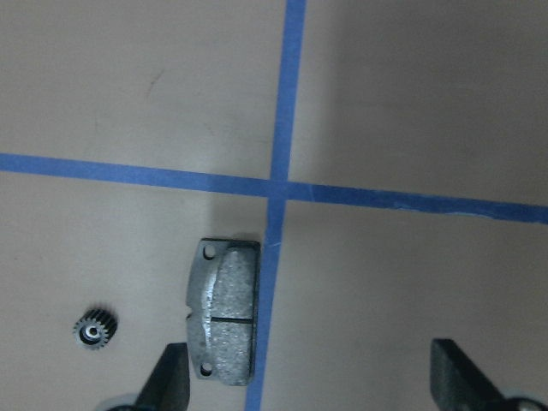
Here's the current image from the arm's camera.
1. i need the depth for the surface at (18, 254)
23.0 centimeters
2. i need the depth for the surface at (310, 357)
24.2 centimeters
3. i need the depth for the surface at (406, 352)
24.0 centimeters
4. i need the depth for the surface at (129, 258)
23.0 centimeters
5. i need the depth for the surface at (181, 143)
21.5 centimeters
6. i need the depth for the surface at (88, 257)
23.0 centimeters
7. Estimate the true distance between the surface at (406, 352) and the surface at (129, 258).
17.4 centimeters
